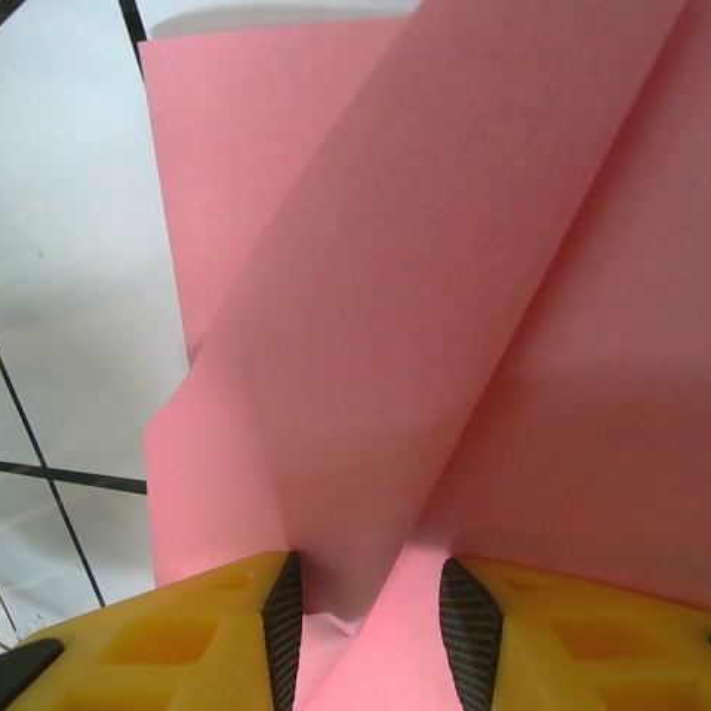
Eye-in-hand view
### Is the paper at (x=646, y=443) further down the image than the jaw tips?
No.

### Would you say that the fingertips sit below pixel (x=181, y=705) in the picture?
No.

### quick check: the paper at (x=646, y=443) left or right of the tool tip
Should be right.

